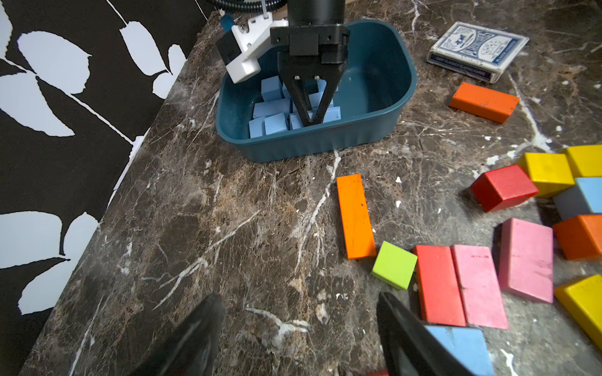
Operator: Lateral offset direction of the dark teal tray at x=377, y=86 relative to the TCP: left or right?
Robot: Right for the dark teal tray at x=377, y=86.
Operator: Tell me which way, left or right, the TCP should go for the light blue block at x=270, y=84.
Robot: The answer is left.
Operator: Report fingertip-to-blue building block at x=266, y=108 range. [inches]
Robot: 11.4 inches, roughly.
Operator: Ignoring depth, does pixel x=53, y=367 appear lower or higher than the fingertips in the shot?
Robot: Pixel x=53, y=367 is lower in the shot.
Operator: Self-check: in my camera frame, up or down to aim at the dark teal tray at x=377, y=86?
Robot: Shift up.
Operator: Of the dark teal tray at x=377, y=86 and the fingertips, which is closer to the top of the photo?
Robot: The dark teal tray at x=377, y=86 is closer to the top edge than the fingertips.
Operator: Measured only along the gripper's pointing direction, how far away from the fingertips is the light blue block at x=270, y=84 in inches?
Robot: Still 12.0 inches.
